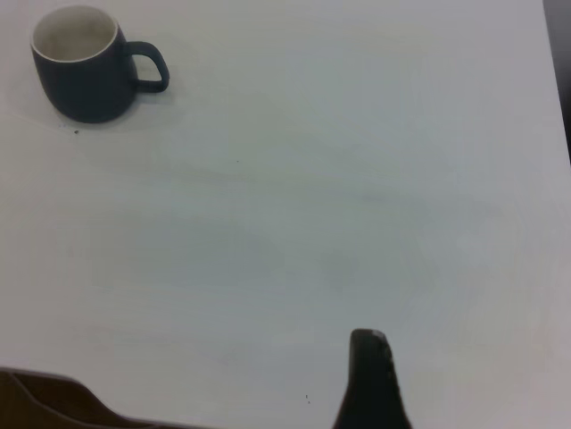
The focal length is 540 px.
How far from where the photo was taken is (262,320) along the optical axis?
0.48m

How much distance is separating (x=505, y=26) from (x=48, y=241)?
0.57 metres

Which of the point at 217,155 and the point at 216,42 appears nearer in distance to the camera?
the point at 217,155

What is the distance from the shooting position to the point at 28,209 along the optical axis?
0.53 metres

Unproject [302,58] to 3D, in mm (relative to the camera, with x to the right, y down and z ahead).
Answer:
(26, -185, 629)

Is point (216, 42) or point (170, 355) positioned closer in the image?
point (170, 355)

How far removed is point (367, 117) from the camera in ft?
1.94

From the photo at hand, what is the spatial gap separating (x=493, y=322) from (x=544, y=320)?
0.151 ft

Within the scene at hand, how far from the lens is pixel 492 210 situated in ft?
1.77

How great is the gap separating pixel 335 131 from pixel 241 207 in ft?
0.44

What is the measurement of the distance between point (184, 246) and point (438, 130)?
296 millimetres

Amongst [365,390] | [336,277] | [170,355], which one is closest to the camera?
[365,390]

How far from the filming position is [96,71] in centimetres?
51.1

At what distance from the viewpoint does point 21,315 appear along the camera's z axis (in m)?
0.48

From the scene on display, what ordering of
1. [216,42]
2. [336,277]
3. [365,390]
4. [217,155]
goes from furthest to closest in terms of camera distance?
1. [216,42]
2. [217,155]
3. [336,277]
4. [365,390]

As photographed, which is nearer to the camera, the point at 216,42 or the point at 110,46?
the point at 110,46

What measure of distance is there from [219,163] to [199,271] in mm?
120

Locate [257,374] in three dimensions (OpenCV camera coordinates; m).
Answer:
(-0.020, 0.131, 0.461)

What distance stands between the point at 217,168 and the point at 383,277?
7.83 inches

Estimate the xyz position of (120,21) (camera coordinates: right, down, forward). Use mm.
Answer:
(-189, -233, 648)

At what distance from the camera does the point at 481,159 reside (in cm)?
56.9

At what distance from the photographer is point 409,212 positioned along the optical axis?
1.763ft

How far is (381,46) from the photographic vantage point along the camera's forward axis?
0.64 metres
